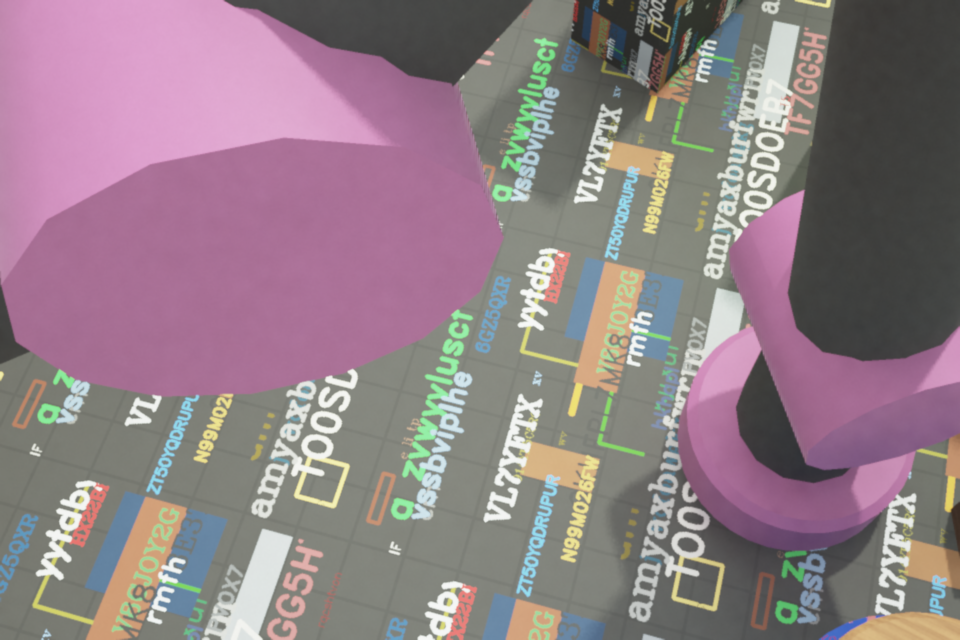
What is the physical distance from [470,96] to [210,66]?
0.463 meters

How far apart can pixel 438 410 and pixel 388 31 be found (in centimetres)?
38.0

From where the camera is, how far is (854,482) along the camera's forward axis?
1.545ft

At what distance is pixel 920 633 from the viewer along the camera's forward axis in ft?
1.096

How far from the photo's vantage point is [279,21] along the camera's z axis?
0.150 m

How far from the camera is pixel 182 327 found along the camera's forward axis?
176 mm

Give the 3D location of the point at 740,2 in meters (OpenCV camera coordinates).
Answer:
(0.140, -0.170, 0.625)

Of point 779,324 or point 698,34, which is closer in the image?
point 779,324

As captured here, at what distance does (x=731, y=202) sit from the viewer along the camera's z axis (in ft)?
1.873

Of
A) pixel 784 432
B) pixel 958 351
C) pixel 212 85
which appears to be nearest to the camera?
pixel 212 85

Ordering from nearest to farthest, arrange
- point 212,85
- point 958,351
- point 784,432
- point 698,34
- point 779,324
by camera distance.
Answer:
point 212,85
point 958,351
point 779,324
point 784,432
point 698,34

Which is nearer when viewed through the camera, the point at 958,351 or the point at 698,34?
the point at 958,351

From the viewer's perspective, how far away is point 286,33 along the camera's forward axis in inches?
5.90

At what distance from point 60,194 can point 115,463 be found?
393mm

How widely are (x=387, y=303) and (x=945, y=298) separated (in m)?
0.199

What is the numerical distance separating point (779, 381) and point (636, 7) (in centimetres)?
23.8

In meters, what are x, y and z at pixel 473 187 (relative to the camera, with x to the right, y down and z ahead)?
(-0.001, -0.018, 0.161)

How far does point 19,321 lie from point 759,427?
34.4 cm

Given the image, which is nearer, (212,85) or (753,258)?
(212,85)

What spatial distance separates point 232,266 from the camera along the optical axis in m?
0.164

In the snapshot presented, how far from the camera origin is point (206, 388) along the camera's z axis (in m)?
0.196

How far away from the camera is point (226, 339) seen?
18.3 cm

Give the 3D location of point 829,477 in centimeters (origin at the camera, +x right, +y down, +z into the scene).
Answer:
(14.1, 6.3, 46.9)
